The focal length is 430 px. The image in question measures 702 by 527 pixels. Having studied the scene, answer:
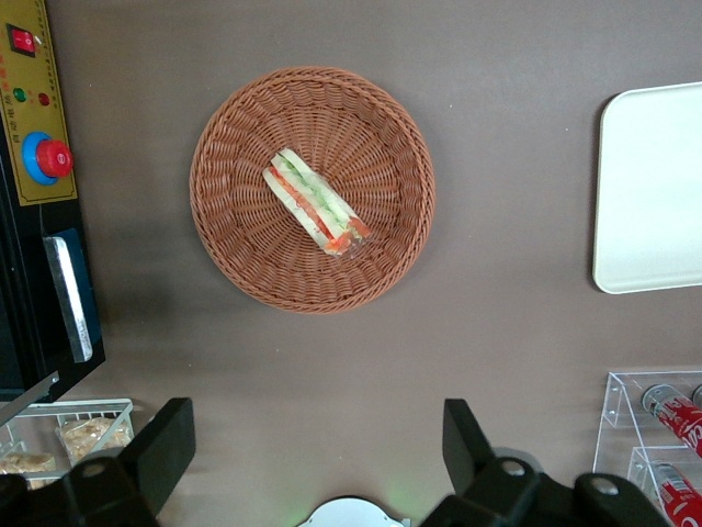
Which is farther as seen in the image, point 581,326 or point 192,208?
point 581,326

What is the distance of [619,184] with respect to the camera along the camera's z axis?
54.9 cm

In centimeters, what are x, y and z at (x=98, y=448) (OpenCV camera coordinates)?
(-34.8, 24.3, 57.4)

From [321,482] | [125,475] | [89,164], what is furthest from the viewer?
[321,482]

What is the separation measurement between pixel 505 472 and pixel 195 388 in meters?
0.624

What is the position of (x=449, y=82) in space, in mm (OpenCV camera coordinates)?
(117, -228, 519)

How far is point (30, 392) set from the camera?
1.497 ft

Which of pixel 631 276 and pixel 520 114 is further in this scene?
pixel 631 276

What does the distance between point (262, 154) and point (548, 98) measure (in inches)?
14.24

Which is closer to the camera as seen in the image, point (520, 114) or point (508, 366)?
point (520, 114)

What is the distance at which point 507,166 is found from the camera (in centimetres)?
54.7

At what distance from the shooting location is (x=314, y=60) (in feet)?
1.681

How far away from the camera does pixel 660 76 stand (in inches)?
20.28

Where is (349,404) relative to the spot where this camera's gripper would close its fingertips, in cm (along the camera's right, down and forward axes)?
(0.5, 15.5, 49.0)

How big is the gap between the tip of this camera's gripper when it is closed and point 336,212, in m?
0.313

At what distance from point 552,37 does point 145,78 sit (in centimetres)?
49.4

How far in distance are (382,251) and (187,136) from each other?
289 millimetres

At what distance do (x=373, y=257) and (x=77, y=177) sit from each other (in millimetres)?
401

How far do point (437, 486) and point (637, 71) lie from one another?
66.0cm

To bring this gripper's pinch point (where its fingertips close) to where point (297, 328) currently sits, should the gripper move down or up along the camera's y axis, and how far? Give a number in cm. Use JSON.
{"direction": "down", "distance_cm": 3.3}

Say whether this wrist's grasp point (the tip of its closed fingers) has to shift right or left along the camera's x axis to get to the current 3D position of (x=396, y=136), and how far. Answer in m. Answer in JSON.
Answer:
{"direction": "right", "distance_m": 0.062}

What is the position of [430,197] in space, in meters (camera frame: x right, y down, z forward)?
(0.090, -0.085, 0.503)

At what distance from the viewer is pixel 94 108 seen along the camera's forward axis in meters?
0.528

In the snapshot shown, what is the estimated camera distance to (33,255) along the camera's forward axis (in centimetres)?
46.1

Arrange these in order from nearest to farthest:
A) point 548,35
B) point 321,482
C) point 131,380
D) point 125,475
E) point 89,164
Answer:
1. point 125,475
2. point 548,35
3. point 89,164
4. point 131,380
5. point 321,482

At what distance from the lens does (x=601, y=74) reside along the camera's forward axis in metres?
0.515

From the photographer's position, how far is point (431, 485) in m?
0.698
